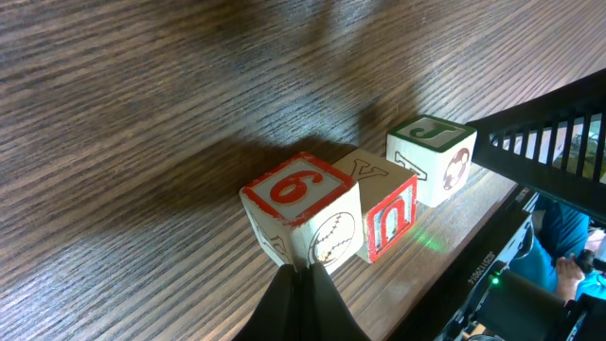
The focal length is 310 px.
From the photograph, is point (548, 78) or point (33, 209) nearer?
point (33, 209)

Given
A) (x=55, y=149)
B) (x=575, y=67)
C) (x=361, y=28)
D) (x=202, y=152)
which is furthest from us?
(x=575, y=67)

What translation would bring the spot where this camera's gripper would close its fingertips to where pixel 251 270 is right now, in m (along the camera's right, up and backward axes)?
(-0.020, -0.006, -0.028)

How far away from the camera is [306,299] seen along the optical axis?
0.076 m

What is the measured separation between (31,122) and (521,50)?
0.886 ft

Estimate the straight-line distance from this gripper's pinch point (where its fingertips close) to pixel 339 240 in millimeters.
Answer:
18

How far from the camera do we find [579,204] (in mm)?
112

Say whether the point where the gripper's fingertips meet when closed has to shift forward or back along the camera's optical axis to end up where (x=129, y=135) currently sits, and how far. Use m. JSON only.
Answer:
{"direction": "back", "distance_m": 0.019}

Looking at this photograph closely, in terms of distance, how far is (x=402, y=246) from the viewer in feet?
0.695

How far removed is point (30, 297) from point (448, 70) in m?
0.188

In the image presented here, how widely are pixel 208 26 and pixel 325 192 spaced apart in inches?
2.18

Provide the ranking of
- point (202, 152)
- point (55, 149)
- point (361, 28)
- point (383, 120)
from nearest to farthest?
1. point (55, 149)
2. point (202, 152)
3. point (361, 28)
4. point (383, 120)

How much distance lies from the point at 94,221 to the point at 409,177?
0.331 feet

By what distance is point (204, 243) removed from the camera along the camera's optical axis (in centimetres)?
10.4

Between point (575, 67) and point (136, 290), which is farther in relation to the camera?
point (575, 67)

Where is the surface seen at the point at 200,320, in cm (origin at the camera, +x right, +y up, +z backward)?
(-3.9, -5.6, -11.6)

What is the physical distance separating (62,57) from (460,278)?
334 mm

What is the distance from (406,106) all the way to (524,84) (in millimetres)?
164

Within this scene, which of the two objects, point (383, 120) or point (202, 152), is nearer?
point (202, 152)

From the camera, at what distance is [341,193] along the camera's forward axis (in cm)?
9.2

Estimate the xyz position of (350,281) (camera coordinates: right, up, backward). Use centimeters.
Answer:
(2.8, -6.5, -18.2)

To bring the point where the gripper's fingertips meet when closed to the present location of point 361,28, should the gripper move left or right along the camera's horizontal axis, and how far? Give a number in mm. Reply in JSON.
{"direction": "right", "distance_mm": 22}

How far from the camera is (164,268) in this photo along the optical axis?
3.82 inches

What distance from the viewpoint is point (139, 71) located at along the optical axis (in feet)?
0.238

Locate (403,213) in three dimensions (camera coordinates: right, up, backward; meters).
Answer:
(0.040, -0.017, -0.122)

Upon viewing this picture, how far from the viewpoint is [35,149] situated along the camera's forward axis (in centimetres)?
6.6

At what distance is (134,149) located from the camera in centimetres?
7.8
